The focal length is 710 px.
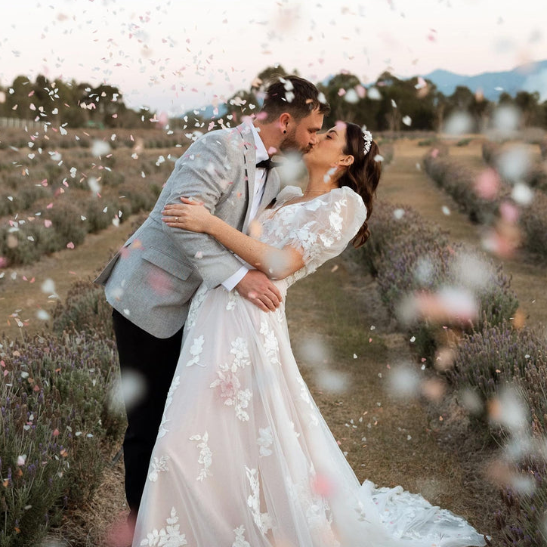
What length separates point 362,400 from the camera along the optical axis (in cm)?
610

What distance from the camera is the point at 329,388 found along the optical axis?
6395 millimetres

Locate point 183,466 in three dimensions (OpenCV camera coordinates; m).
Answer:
(-0.38, 0.81, 2.98)

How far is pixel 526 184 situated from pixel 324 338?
1343 cm

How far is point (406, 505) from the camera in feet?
13.4

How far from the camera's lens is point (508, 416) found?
444 cm

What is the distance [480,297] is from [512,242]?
7005 mm

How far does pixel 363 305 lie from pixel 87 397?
5449 millimetres

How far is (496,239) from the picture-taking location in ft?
44.9

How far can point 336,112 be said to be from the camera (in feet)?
143

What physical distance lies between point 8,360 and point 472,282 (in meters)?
4.40

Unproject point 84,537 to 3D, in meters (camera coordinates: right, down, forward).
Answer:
(-1.01, 1.41, 3.78)

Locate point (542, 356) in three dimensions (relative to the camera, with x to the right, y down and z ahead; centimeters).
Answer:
(185, 57, 482)

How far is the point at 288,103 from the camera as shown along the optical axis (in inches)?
126

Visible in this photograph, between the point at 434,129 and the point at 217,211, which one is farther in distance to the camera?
the point at 434,129

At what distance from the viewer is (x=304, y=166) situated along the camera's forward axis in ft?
11.6

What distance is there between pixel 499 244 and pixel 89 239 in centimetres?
804

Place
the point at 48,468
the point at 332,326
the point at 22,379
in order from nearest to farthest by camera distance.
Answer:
1. the point at 48,468
2. the point at 22,379
3. the point at 332,326

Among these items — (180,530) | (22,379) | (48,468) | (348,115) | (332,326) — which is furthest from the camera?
(348,115)

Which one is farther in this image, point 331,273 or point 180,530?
point 331,273

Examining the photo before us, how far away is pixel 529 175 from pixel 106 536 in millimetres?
19143

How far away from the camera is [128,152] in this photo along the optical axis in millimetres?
34577
